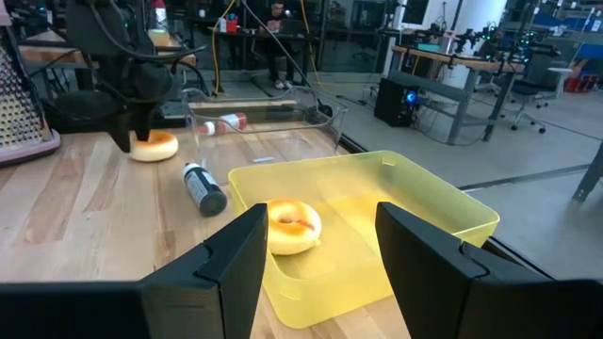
Question: Distance between end-effector fingertips and the donut at 294,219?
Answer: The distance from the fingertips to the donut at 294,219 is 9.9 inches.

Question: left/right distance from the fingertips to the small dark bottle at 208,196
Answer: To line the gripper up with the small dark bottle at 208,196, it needs to move 4.8 inches left.

Question: how far forward along the approach axis is the small dark bottle at 208,196 relative to the finger tips
Answer: Along where the gripper points, the separation between its tips and the small dark bottle at 208,196 is 9.5 inches.

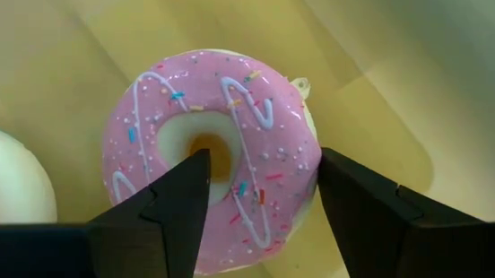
Question: Distance between end-effector fingertips and the pink donut at 206,81?
Answer: The distance from the fingertips to the pink donut at 206,81 is 1.5 inches.

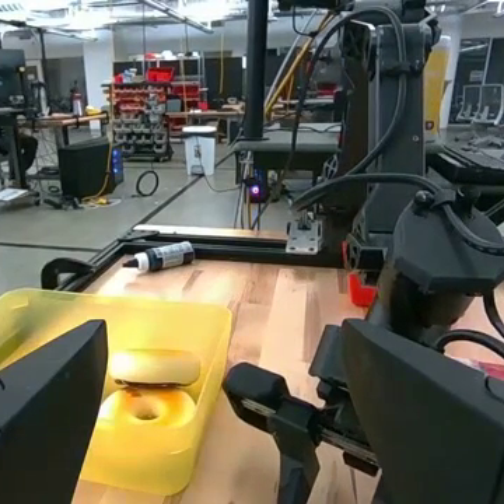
Question: Distance between end-effector fingertips and the yellow bin at 140,457?
Answer: The distance from the fingertips to the yellow bin at 140,457 is 9.3 inches.

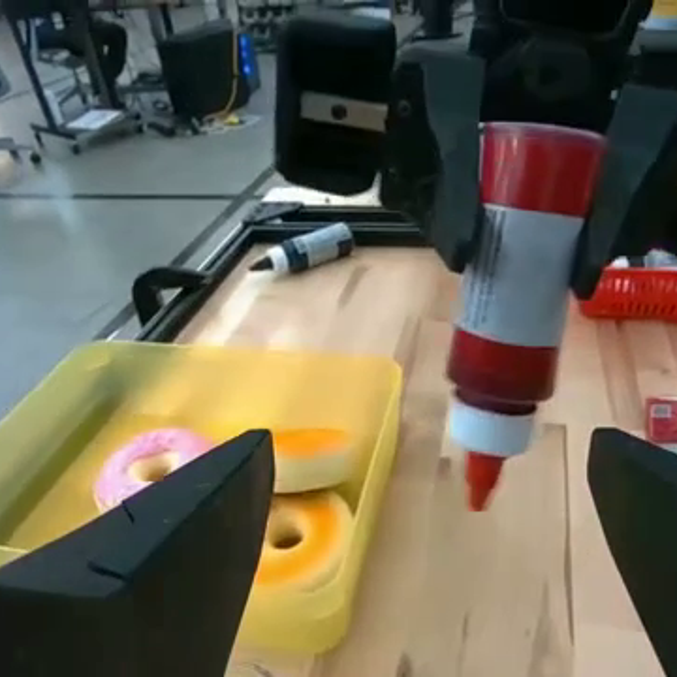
Question: Distance between end-effector fingertips and the bottle at 538,157?
Answer: The distance from the fingertips to the bottle at 538,157 is 3.4 inches.

